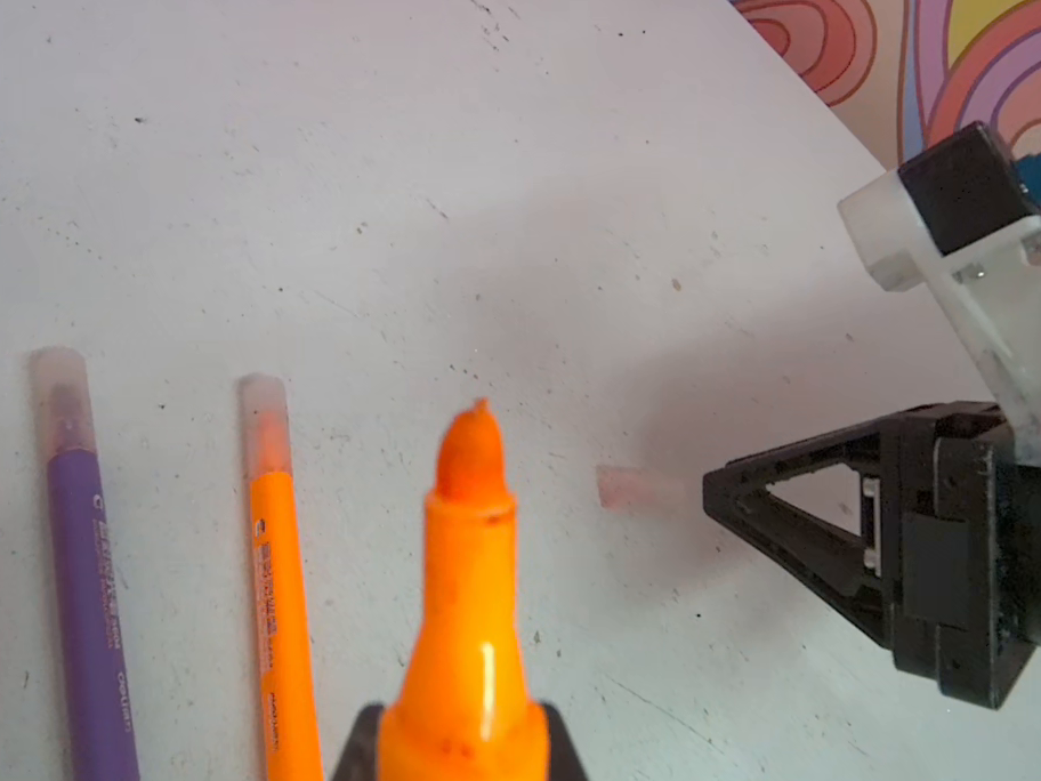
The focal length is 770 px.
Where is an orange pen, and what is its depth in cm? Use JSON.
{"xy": [460, 756], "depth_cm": 6.9}
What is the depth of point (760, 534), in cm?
28.4
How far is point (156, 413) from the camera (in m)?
0.27
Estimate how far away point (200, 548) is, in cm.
25.2
